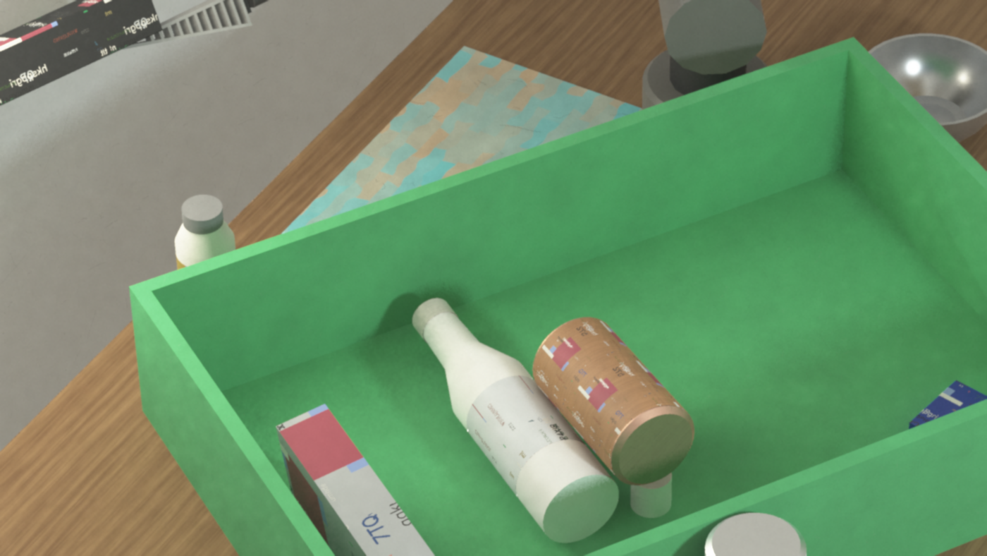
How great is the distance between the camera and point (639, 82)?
302.0 cm

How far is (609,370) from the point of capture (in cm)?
260.5

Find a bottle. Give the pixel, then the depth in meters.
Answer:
[519,430], 2.628 meters

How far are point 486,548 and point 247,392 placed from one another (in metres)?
0.239

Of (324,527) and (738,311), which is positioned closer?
(324,527)

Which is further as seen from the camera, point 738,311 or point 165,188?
point 165,188

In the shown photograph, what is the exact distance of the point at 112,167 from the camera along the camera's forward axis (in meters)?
3.142

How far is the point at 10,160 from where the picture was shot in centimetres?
299.7

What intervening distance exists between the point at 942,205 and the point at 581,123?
330 millimetres

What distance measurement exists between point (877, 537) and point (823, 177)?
43.5 cm

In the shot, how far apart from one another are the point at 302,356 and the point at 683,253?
0.308 m

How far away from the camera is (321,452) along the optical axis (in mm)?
2564

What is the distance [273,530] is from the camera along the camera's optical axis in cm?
252.4

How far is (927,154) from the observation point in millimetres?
2789

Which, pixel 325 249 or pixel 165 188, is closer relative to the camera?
pixel 325 249

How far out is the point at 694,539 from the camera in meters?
2.475

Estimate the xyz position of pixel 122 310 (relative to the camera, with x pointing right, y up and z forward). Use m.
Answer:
(-0.320, -0.028, 3.237)

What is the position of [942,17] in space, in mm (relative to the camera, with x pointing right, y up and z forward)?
(368, 213, 3077)
